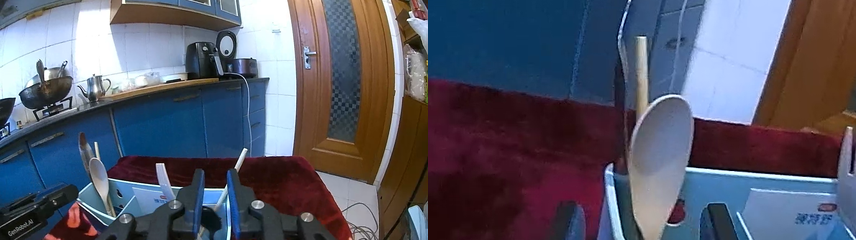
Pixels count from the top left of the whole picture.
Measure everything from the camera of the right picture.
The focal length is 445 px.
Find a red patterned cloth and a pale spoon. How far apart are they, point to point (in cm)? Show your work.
Red patterned cloth: at (455, 182), depth: about 30.7 cm
Pale spoon: at (659, 164), depth: about 17.3 cm
Offset across the image: about 15.3 cm
Depth offset = 30.7 - 17.3 = 13.4 cm
Total distance = sqrt(offset across the image^2 + depth offset^2) = sqrt(15.3^2 + 13.4^2) = 20.3 cm
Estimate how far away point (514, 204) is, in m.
0.304
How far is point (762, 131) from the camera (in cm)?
50.6
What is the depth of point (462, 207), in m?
0.287
